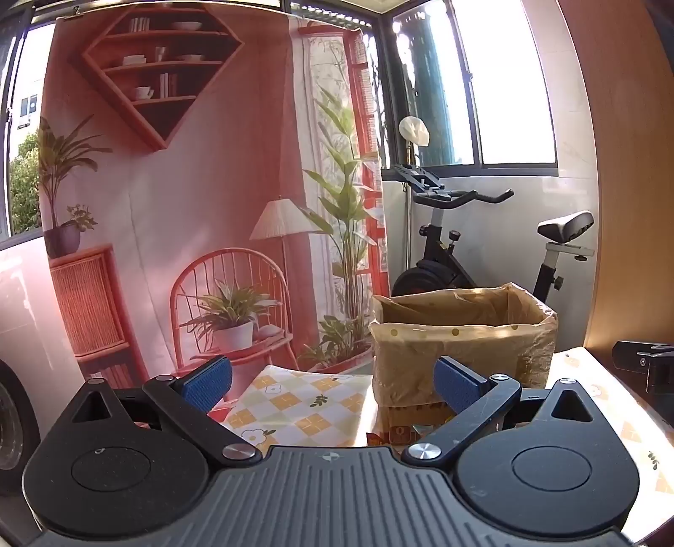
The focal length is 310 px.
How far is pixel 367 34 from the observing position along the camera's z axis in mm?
1618

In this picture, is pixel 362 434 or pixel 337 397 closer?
pixel 362 434

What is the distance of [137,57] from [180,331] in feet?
2.819

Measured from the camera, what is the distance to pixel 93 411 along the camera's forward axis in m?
0.074

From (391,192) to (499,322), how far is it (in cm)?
128.3

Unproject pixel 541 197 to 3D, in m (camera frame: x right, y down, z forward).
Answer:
(0.939, -0.388, 1.136)

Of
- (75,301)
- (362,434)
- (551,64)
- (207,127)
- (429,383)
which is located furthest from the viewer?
(551,64)

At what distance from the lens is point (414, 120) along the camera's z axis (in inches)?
64.31

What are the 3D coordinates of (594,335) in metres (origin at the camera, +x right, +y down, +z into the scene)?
(0.714, 0.136, 0.623)

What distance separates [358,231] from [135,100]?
3.036 ft

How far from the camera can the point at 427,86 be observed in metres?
1.641

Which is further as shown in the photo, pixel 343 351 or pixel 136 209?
pixel 343 351

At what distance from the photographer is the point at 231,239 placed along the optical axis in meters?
0.917

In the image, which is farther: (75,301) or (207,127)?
(207,127)

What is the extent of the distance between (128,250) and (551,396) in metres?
0.916

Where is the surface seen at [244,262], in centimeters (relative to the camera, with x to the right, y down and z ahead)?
(-26.9, -7.1, 95.6)

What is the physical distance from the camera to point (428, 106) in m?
1.681

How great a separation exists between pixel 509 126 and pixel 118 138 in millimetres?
1693

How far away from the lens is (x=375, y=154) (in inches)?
47.40

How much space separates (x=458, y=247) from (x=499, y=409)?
1667mm

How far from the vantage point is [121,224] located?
27.96 inches

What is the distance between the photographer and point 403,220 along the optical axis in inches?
70.84

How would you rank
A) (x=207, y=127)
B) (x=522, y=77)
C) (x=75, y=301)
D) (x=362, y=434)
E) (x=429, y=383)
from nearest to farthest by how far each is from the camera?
(x=429, y=383)
(x=362, y=434)
(x=75, y=301)
(x=207, y=127)
(x=522, y=77)
